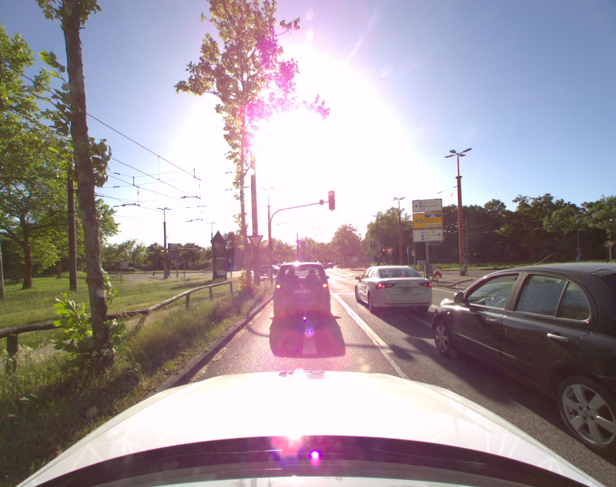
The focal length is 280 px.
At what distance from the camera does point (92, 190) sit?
3.61 m

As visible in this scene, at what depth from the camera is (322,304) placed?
7952mm

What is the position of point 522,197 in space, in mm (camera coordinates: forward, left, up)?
(65767, -47462, 9979)

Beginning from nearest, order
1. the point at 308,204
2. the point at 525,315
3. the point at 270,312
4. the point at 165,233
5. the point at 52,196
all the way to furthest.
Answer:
the point at 525,315
the point at 270,312
the point at 308,204
the point at 52,196
the point at 165,233

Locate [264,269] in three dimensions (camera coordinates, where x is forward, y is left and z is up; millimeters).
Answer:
(47212, 7397, -4398)

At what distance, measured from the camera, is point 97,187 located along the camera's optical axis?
379cm

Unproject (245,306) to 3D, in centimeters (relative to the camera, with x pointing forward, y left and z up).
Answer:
(911, 206, -203)

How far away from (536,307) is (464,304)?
105 centimetres

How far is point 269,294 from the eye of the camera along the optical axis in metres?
13.4

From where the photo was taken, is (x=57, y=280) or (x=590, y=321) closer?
(x=590, y=321)

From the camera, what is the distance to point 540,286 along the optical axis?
329 cm

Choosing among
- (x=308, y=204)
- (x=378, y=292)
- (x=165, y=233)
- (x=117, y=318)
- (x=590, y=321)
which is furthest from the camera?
(x=165, y=233)

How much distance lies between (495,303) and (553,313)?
552 mm

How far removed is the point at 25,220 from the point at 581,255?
83110 mm

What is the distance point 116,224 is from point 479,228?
64.9m

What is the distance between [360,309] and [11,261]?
4723 centimetres

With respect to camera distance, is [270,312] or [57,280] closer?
[270,312]

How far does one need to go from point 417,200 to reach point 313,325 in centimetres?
1851

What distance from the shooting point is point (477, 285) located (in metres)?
4.12

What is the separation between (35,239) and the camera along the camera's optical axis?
2958 centimetres

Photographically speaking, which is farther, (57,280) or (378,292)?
(57,280)

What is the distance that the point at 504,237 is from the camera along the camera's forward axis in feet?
203

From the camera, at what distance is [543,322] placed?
289 centimetres
